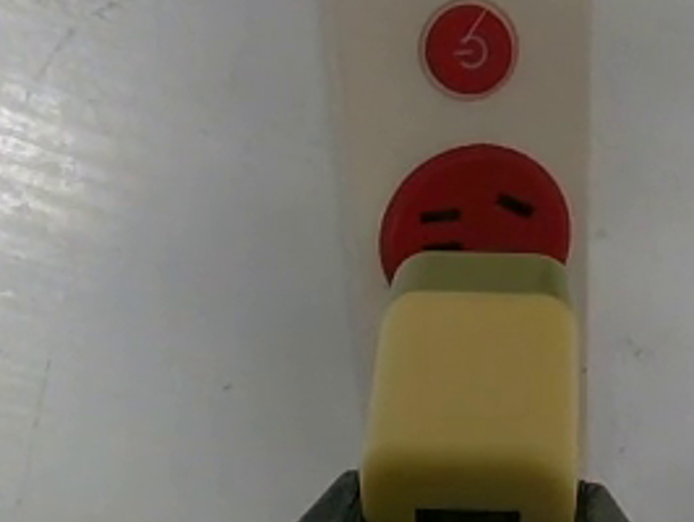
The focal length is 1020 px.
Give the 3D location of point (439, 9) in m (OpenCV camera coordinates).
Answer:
(0.016, -0.043, 0.182)

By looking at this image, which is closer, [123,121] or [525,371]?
[525,371]

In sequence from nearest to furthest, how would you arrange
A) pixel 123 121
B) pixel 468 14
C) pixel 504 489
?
pixel 504 489 < pixel 468 14 < pixel 123 121

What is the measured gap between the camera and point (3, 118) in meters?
0.210

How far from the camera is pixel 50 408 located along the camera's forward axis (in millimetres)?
231

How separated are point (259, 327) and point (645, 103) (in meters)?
0.097

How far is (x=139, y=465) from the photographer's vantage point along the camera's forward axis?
0.238 m

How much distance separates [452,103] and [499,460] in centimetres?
8.2

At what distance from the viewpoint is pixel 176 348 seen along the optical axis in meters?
0.229

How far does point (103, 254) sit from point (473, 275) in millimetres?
95

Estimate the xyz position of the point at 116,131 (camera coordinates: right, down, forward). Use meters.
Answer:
(-0.044, -0.024, 0.213)

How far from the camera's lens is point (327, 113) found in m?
0.215

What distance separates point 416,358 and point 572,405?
0.88 inches

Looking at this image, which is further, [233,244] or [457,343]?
[233,244]

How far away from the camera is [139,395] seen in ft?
0.762

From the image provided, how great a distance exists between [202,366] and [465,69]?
9.1 centimetres

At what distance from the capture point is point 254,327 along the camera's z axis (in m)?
0.229

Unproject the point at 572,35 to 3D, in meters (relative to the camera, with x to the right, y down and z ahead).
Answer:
(0.041, -0.040, 0.185)

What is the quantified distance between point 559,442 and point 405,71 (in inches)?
3.25

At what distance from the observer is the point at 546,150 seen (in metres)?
0.190

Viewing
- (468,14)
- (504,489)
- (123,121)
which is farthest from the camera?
(123,121)

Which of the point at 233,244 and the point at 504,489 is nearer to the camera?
the point at 504,489

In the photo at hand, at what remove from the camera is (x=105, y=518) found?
0.793 ft
